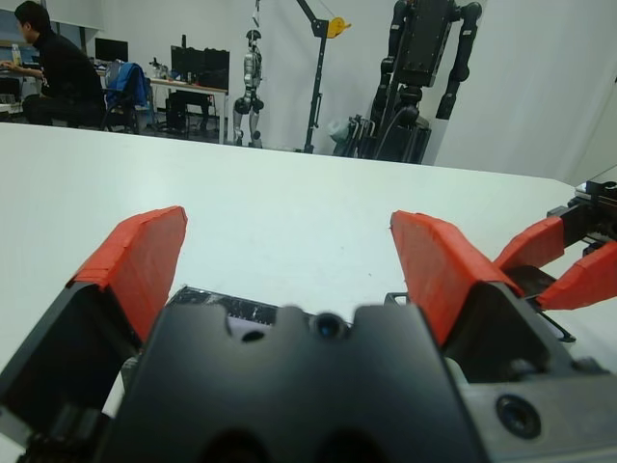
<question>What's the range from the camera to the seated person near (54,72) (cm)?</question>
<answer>158 cm</answer>
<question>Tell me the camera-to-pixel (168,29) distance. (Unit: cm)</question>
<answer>283 cm</answer>
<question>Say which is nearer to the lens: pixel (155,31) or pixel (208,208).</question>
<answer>pixel (208,208)</answer>
